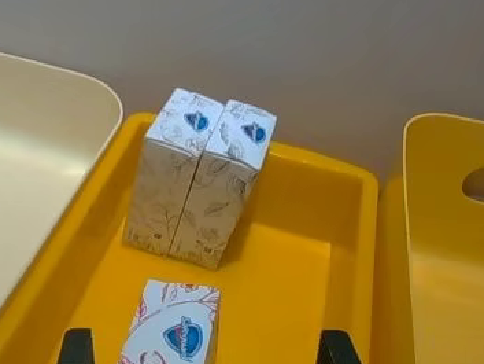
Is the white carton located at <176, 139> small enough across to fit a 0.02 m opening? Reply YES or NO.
NO
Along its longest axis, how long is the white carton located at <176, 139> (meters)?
0.112
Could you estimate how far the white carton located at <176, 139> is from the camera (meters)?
0.319
